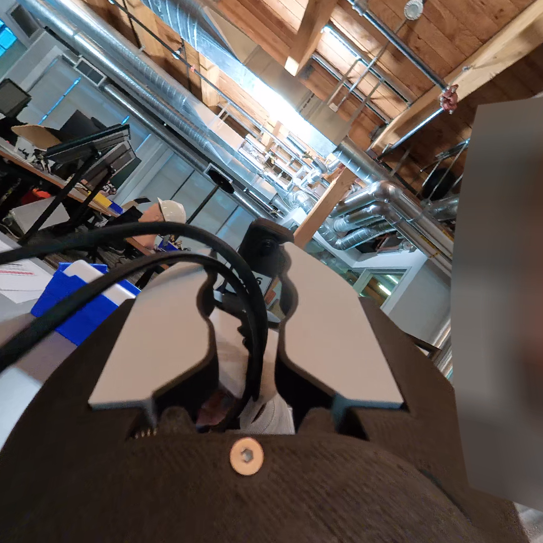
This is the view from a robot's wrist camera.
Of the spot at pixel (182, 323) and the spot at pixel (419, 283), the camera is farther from the spot at pixel (419, 283).
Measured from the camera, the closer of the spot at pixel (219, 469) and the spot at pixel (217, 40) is the spot at pixel (219, 469).
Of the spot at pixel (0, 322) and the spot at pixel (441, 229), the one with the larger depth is the spot at pixel (441, 229).
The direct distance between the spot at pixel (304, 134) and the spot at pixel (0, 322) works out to 9.7 feet.
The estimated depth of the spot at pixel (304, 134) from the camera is 9.3 feet.
